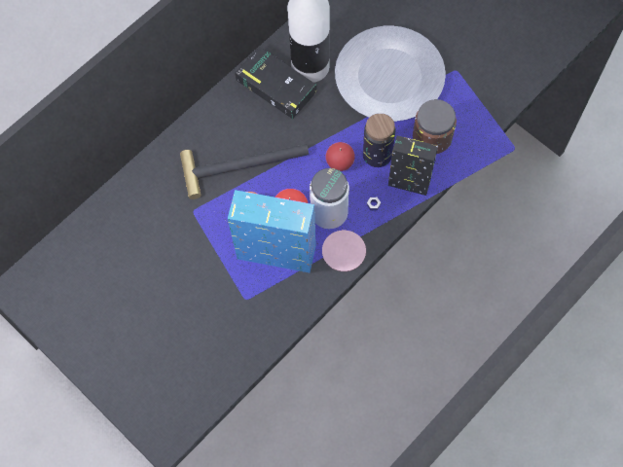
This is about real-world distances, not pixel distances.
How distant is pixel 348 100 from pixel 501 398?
1044 millimetres

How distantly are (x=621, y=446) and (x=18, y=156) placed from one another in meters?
1.771

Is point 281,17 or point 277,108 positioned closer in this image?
point 277,108

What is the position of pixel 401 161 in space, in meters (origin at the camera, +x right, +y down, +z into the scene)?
(0.187, -0.148, 2.075)

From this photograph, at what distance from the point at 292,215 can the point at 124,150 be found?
0.723 meters

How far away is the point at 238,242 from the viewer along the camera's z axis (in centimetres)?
204.4

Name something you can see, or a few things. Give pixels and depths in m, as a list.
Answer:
- hammer (232, 165): 2.197 m

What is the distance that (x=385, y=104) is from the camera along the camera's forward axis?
7.446 feet

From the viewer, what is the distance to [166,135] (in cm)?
225.6

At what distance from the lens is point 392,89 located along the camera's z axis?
7.498 ft

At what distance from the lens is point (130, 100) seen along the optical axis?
2.352m

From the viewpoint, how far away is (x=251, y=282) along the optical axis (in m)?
2.119

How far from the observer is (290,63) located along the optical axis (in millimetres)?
2322

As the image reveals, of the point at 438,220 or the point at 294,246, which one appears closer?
the point at 294,246

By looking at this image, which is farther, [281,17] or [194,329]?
[281,17]

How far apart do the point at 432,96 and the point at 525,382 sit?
98.1 cm

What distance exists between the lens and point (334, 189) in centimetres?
203.5

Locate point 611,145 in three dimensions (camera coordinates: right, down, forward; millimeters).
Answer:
(933, -274, 3106)
